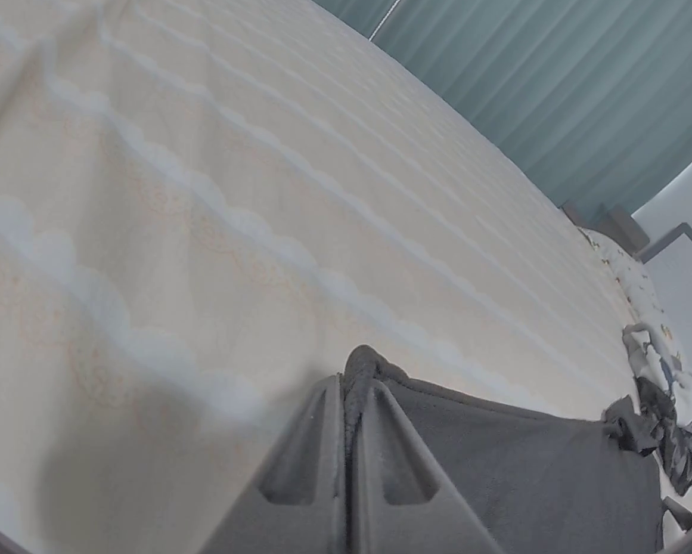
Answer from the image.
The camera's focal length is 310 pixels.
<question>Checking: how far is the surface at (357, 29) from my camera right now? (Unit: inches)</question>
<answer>42.0</answer>
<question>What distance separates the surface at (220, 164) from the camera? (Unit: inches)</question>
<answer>6.3</answer>
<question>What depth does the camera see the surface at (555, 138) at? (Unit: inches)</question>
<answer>48.4</answer>
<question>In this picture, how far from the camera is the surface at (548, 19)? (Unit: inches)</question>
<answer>34.2</answer>
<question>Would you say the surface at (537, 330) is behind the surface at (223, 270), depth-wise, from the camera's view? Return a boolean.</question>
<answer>true</answer>
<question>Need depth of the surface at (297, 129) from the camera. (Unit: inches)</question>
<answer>9.1</answer>
